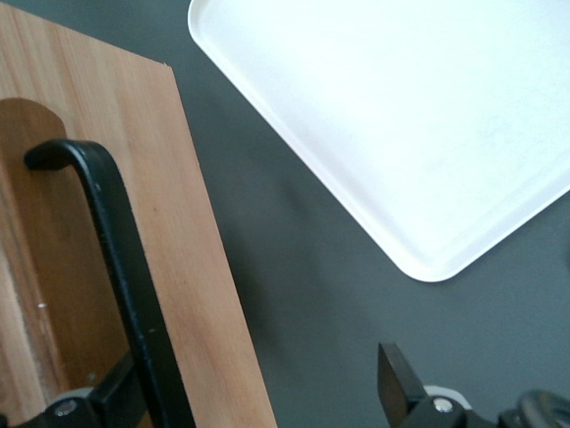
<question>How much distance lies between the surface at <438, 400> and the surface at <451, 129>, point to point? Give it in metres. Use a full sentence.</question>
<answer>The segment joining the surface at <438, 400> and the surface at <451, 129> has a length of 0.274 metres.</answer>
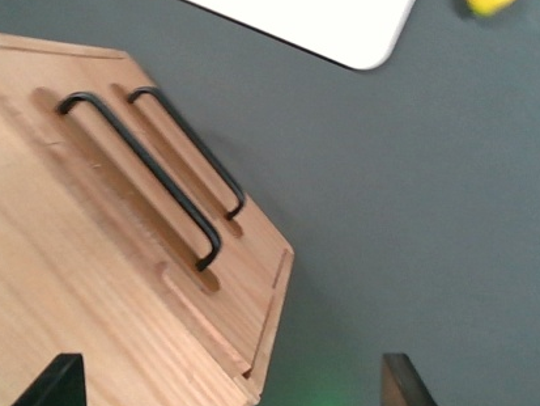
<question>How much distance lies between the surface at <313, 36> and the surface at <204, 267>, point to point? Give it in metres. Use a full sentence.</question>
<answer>The segment joining the surface at <313, 36> and the surface at <204, 267> has a length of 0.339 metres.</answer>
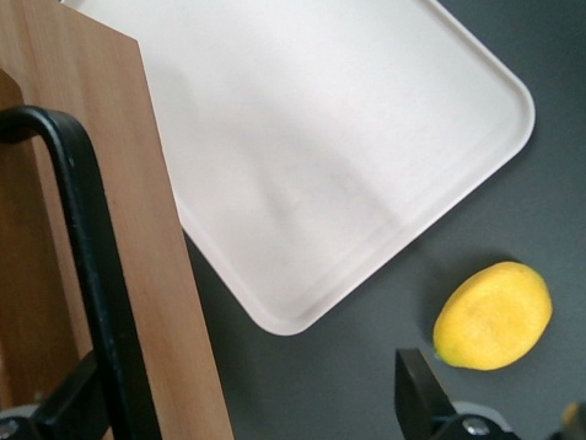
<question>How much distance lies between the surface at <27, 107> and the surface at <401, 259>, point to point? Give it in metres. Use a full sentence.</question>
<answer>The segment joining the surface at <27, 107> and the surface at <401, 259> has a length of 0.286 metres.</answer>
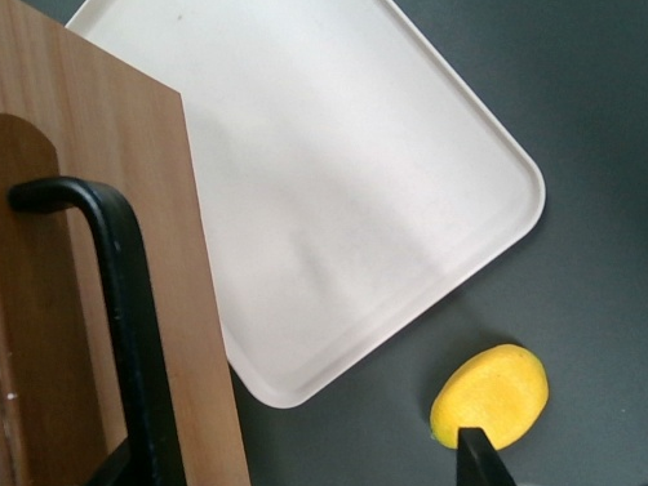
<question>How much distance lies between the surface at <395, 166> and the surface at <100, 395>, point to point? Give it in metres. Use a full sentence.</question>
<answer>The segment joining the surface at <395, 166> and the surface at <100, 395> has a length of 0.261 metres.</answer>
